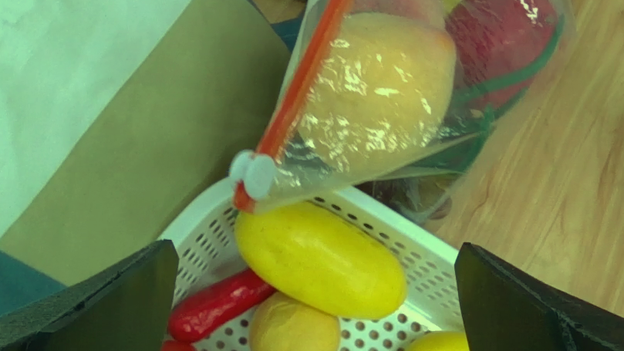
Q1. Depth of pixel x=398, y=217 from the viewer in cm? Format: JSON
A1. {"result_cm": 29.8}

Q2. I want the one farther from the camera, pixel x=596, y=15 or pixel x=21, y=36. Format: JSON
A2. {"result": "pixel x=596, y=15"}

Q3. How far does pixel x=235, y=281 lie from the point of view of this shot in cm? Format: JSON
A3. {"result_cm": 33.5}

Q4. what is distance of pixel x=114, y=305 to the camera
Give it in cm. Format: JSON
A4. {"result_cm": 10.4}

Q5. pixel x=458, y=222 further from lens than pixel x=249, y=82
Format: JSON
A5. {"result": true}

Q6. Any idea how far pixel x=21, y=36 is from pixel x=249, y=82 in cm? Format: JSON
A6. {"result_cm": 12.4}

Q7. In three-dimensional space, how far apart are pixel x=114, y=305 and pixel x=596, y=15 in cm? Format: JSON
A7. {"result_cm": 49.1}

